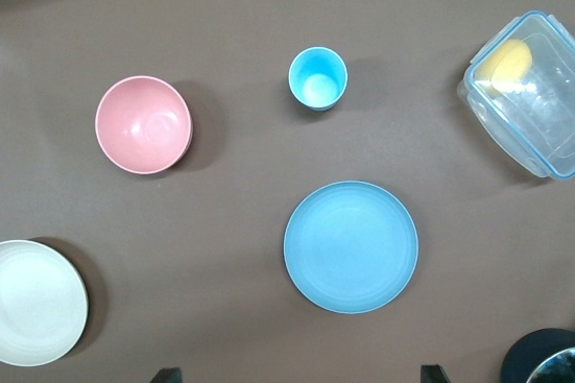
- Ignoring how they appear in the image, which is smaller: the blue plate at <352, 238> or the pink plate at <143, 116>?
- The pink plate
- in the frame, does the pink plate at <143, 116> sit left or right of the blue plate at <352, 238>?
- Left
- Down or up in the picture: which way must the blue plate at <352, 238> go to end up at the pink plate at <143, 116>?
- Up
